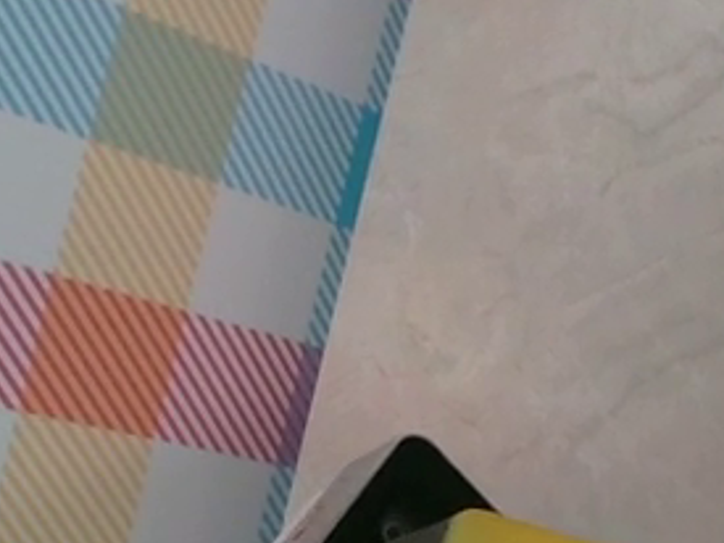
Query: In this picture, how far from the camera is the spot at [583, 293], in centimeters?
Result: approximately 44.0 centimeters
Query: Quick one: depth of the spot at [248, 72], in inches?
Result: approximately 28.4 inches
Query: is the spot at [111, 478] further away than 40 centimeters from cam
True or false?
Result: true
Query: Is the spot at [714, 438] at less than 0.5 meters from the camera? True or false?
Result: true
